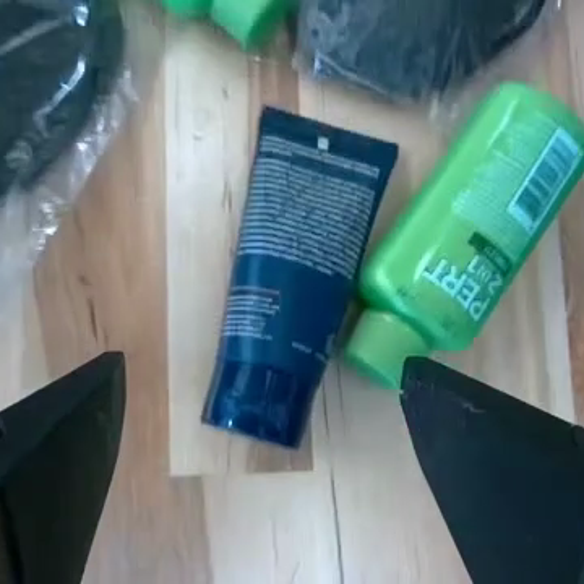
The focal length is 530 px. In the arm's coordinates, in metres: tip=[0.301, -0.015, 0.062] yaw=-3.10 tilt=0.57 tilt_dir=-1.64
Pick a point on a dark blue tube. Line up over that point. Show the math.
Dark blue tube: pixel (287, 292)
Where the gripper would land: (249, 393)
Error right in the picture ≈ 0.010 m
Error up in the picture ≈ 0.027 m
Picture right, in the arm's axes = (cos(yaw), sin(yaw)) = (cos(-3.10), sin(-3.10)) = (-0.999, -0.042)
Picture up, in the arm's axes = (-sin(yaw), cos(yaw)) = (0.042, -0.999)
Move = error right × picture right + error up × picture up = 0.010 × (-0.999, -0.042) + 0.027 × (0.042, -0.999) = (-0.009, -0.027) m
New position = tip + move = (0.301, -0.015) + (-0.009, -0.027) = (0.292, -0.042) m
Length of the move = √((-0.009)² + (-0.027)²) = 0.028 m
Lined up before the move (within 0.02 m)? 0.028 ≥ 0.02, so no
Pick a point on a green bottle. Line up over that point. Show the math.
Green bottle: pixel (474, 227)
Where the gripper would land: (249, 393)
Error right in the picture ≈ 0.063 m
Error up in the picture ≈ 0.045 m
Picture right, in the arm's axes = (cos(yaw), sin(yaw)) = (cos(-3.10), sin(-3.10)) = (-0.999, -0.042)
Picture up, in the arm's axes = (-sin(yaw), cos(yaw)) = (0.042, -0.999)
Move = error right × picture right + error up × picture up = 0.063 × (-0.999, -0.042) + 0.045 × (0.042, -0.999) = (-0.061, -0.048) m
New position = tip + move = (0.301, -0.015) + (-0.061, -0.048) = (0.240, -0.063) m
Length of the move = √((-0.061)² + (-0.048)²) = 0.078 m
Lined up before the move (within 0.02 m)? 0.078 ≥ 0.02, so no
